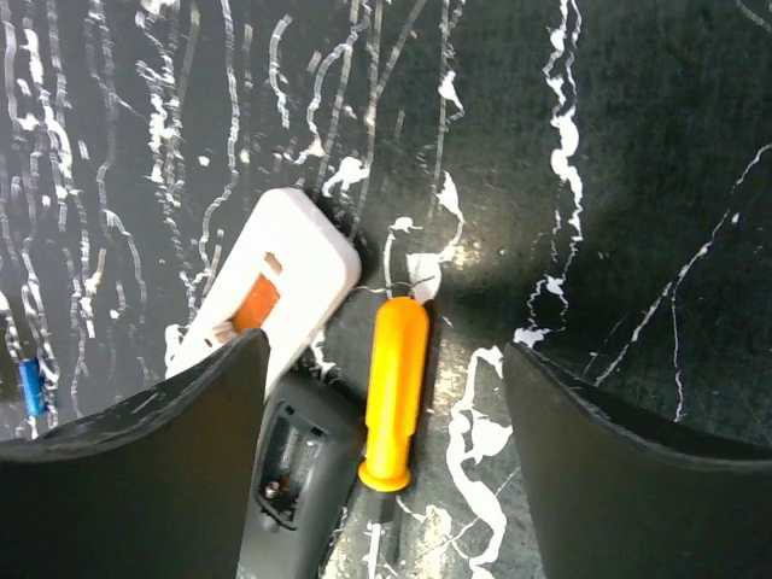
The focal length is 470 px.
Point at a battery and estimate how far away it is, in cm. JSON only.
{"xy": [30, 367], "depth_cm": 34.6}
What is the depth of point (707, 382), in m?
0.131
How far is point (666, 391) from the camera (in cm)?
13.7
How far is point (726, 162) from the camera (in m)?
0.120
